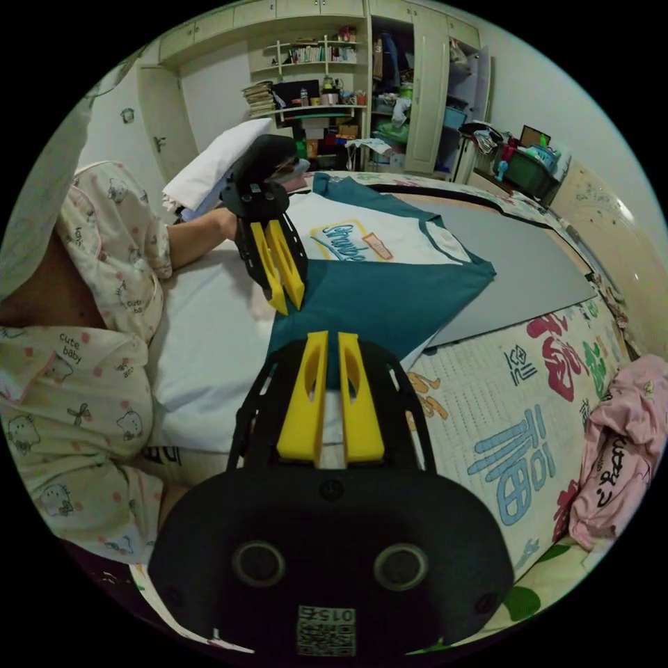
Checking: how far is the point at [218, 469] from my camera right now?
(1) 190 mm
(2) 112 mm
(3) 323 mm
(3) 323 mm
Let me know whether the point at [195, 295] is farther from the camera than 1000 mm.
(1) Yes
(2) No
(2) No
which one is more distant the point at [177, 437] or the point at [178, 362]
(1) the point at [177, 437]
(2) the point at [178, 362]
(2) the point at [178, 362]
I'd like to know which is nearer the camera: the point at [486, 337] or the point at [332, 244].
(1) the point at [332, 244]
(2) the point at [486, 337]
(2) the point at [486, 337]
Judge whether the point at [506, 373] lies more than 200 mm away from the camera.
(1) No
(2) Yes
(2) Yes
